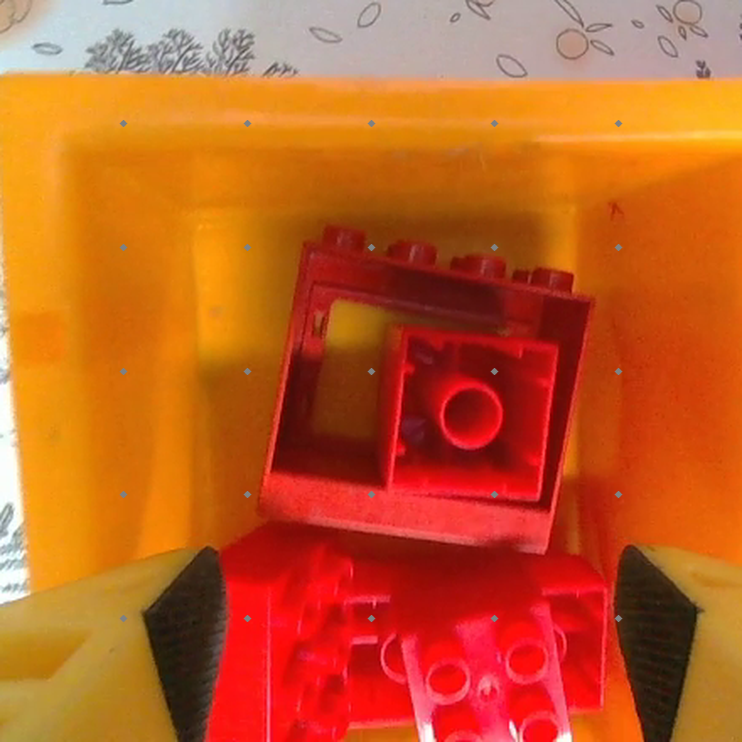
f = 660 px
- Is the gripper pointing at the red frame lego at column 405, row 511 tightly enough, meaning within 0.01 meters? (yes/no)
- no
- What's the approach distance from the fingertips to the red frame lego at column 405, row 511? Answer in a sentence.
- Along where the gripper points, the separation between its tips and the red frame lego at column 405, row 511 is 0.04 meters.
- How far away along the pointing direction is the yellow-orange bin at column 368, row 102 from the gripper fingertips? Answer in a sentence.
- Only counting the approach direction, the yellow-orange bin at column 368, row 102 is forward of the fingertip plane by 0.03 meters.
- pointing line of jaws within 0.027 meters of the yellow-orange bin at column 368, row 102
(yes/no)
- no
